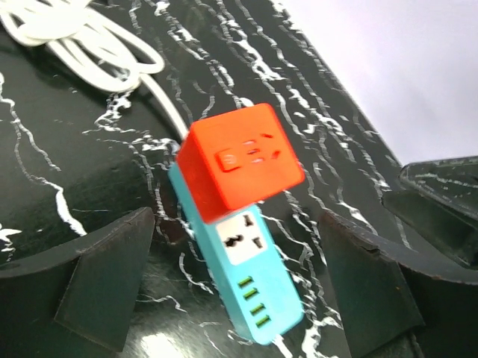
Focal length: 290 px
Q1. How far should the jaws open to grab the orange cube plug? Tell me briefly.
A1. Around 0.076 m across.

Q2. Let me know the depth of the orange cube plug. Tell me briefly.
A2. 0.175 m from the camera.

